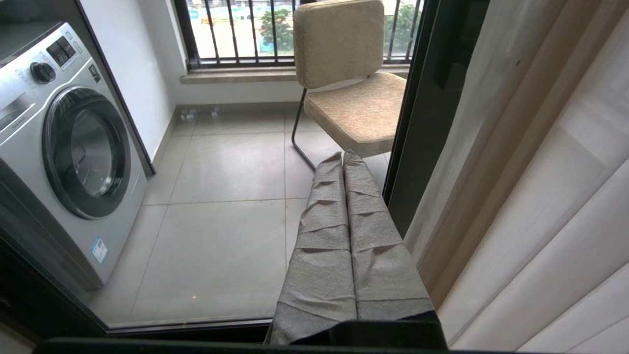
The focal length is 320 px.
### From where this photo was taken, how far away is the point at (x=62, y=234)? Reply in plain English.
Measured from the camera, the point at (x=62, y=234) is 0.97 metres away.

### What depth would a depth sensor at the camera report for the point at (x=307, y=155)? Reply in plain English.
Along the camera's viewing axis, the point at (x=307, y=155) is 1.85 metres out.

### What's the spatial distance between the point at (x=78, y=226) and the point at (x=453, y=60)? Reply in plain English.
Measured point to point, the point at (x=78, y=226) and the point at (x=453, y=60) are 1.20 metres apart.

